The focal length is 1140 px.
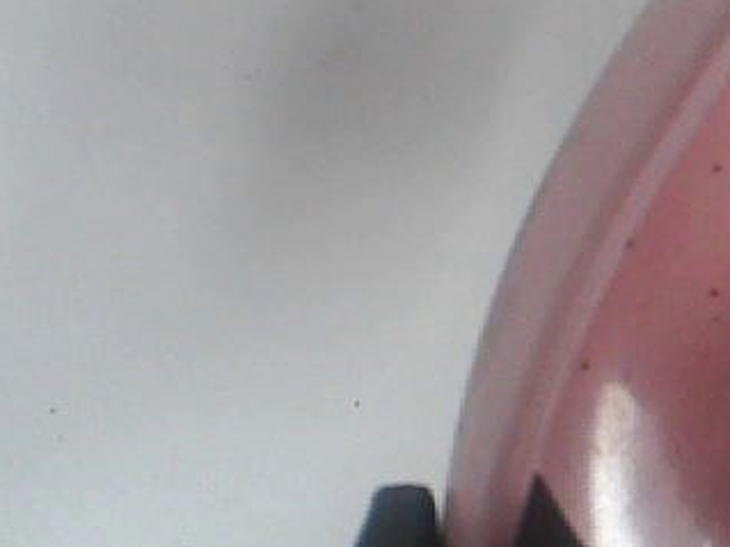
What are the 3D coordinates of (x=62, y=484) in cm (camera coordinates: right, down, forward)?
(-6.1, 4.3, 23.9)

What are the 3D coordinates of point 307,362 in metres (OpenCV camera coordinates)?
(-0.012, 0.019, 0.251)

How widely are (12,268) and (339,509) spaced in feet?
0.298

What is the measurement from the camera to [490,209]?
258 millimetres

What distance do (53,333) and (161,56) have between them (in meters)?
0.058

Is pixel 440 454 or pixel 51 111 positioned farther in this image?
pixel 440 454

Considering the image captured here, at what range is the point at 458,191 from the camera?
254mm

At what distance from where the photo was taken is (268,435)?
0.252 m

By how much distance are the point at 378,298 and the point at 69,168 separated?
0.071 metres

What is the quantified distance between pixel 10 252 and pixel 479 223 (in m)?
0.099

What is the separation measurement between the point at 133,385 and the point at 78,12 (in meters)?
0.075

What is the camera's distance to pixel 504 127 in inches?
10.00

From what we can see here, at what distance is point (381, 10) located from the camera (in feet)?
0.781

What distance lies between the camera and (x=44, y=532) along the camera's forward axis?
24.1cm

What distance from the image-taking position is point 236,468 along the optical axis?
251 mm

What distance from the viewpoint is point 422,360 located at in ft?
0.856

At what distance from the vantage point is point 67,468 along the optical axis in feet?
0.783

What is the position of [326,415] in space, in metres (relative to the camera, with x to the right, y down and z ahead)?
(-0.009, 0.032, 0.256)

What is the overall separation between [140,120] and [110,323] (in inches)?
1.63
